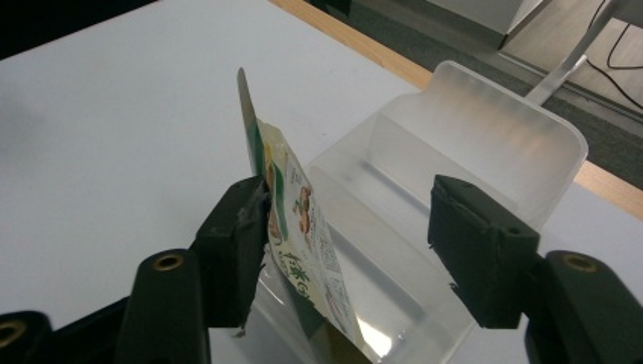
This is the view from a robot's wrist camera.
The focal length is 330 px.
1. So how far is point (37, 85) from point (81, 291)? I need it in mm.
~271 millimetres
2. What distance is there between point (373, 231) and point (70, 167)? I need it in mm.
I'd say 291 millimetres.
3. Does point (358, 34) fall at a range of less than 220 millimetres from the camera?
No.
4. Estimate the true distance between point (590, 96) and point (358, 34). I need it in mm.
Close to 1364 millimetres.
5. Tell me the distance from the viewpoint to point (373, 231). I need it in mm.
Close to 242 millimetres.
6. Which one is closer up, point (37, 85) or point (437, 70)?
That's point (437, 70).
